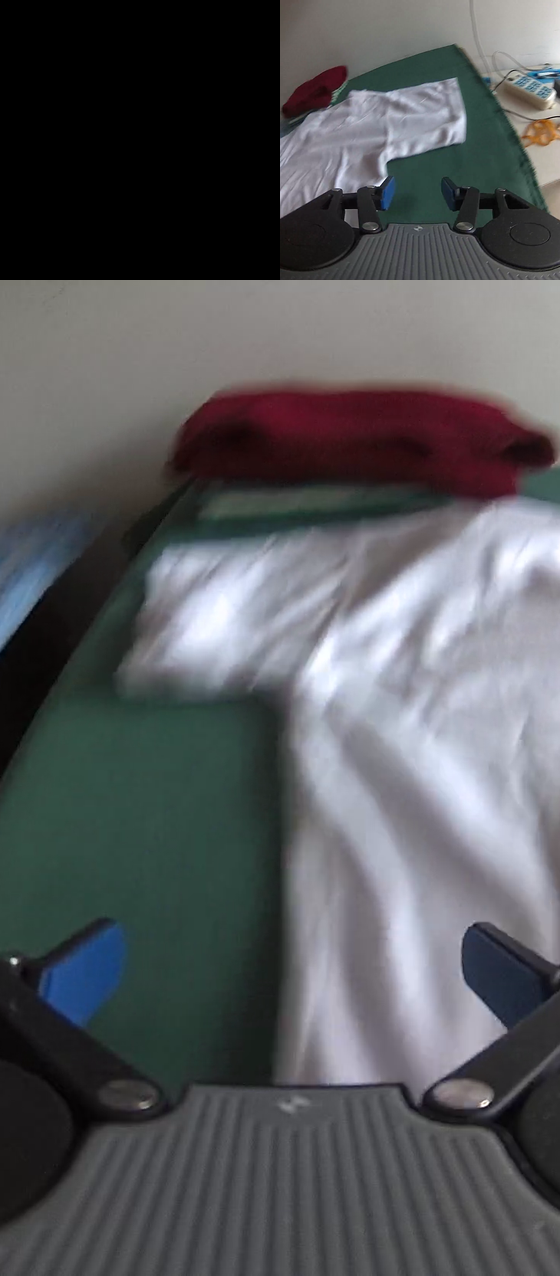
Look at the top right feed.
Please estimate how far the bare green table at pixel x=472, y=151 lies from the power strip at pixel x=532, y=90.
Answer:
32 cm
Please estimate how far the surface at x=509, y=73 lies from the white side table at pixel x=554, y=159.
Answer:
35 cm
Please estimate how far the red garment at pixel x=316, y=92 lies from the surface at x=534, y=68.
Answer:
79 cm
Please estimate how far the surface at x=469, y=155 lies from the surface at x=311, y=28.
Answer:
71 cm
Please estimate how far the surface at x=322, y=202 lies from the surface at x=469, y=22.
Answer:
58 cm
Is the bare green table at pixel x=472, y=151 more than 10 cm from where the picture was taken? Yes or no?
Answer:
yes
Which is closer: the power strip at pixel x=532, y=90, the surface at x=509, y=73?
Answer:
the power strip at pixel x=532, y=90
